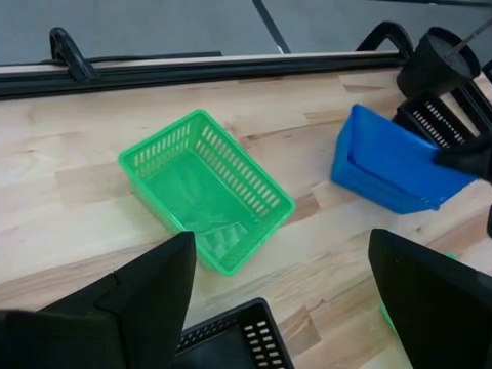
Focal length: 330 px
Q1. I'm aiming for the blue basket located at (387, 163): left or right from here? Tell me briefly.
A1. From what I can see, right.

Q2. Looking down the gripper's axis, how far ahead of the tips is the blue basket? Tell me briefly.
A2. That'd be 0.312 m.

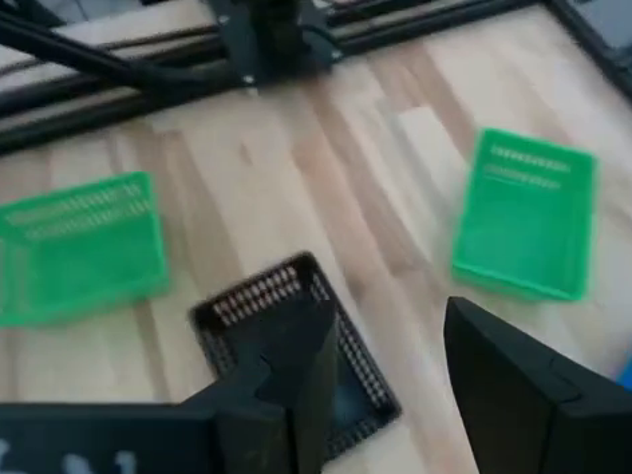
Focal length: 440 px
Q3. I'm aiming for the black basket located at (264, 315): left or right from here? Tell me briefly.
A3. From what I can see, left.

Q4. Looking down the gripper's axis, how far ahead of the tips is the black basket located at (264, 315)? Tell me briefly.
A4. That'd be 0.261 m.

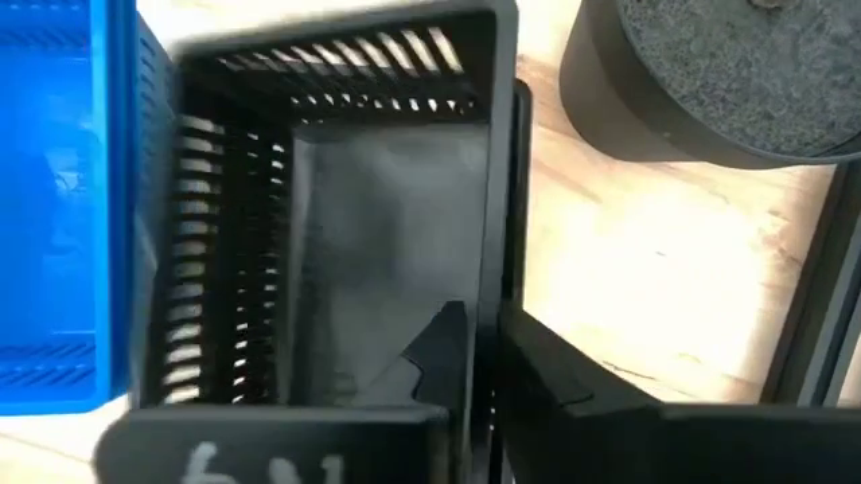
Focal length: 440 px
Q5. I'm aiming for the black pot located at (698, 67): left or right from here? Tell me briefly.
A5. From what I can see, right.

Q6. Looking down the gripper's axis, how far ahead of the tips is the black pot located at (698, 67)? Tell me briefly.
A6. That'd be 0.049 m.

